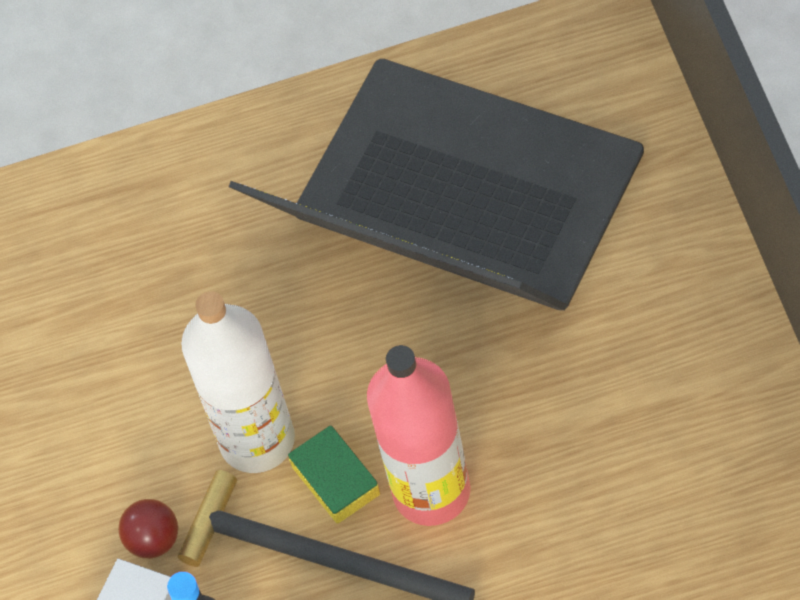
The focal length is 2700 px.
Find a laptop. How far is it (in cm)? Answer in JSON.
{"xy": [467, 183], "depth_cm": 320.4}
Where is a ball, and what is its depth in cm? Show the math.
Position in the image: (148, 528)
Opposite edges: (118, 529), (177, 529)
Size in the image = 177 - 118 = 59 px
Real size ≈ 6.5 cm
Distance from the camera = focal length * real size / size in the image = 2700 * 6.5 / 59 = 297.5 cm
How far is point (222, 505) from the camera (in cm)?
302.1
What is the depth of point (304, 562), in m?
2.996
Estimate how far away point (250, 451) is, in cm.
301.2
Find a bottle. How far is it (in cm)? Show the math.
Position in the image: (419, 438)
Opposite edges: (378, 443), (457, 426)
Size in the image = sqrt((457 - 378)^2 + (443 - 426)^2) = 81 px
Real size ≈ 8.6 cm
Distance from the camera = focal length * real size / size in the image = 2700 * 8.6 / 81 = 286.7 cm
